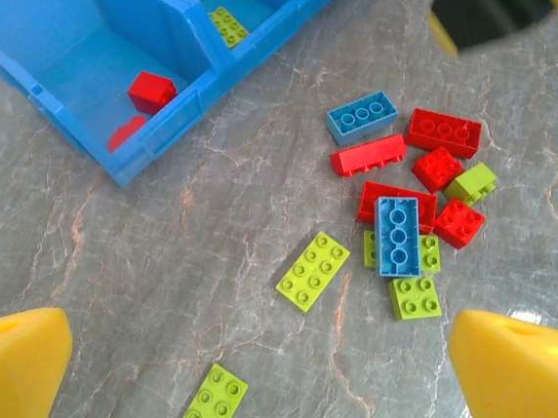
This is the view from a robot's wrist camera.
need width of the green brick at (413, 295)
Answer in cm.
3 cm.
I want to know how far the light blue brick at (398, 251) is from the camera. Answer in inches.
12 in.
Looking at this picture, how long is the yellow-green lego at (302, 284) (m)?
0.06 m.
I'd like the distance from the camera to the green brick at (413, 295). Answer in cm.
31 cm.
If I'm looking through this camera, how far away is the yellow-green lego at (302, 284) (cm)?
32 cm.
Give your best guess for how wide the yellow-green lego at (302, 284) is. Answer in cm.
3 cm.
